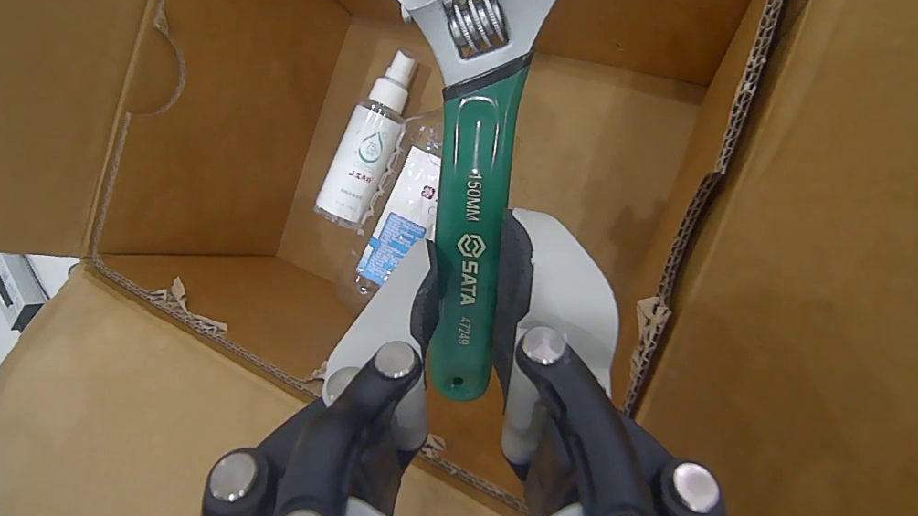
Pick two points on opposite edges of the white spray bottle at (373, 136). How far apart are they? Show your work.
True span ~ 13.6 cm
Endpoints: (336, 223), (409, 55)
Apparent span = sqrt((409 - 336)**2 + (223 - 55)**2) = 183 px
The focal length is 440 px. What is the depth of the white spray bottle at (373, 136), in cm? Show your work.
Depth = focal length * true span / apparent span = 440 * 13.6 / 183 = 32.7 cm
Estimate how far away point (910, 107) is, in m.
0.09
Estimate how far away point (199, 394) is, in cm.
19.9
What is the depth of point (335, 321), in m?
0.28
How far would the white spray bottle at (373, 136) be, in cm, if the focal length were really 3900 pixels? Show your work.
Depth = focal length * true span / apparent span = 3900 * 13.6 / 183 = 289.8 cm
